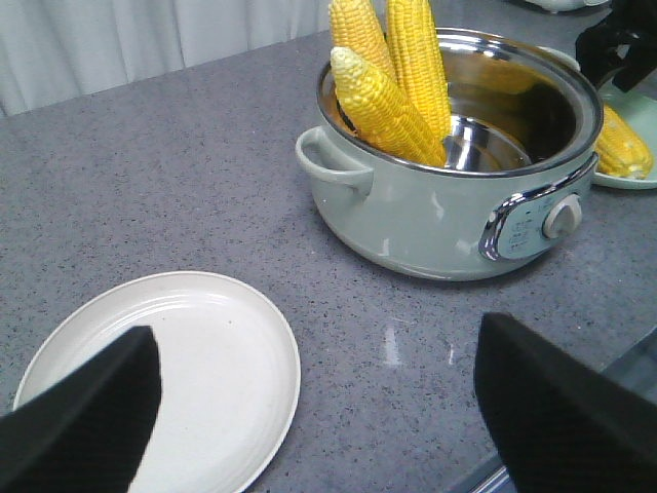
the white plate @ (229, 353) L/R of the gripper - left
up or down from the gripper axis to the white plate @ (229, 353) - down
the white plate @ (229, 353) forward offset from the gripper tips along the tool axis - 0.232m
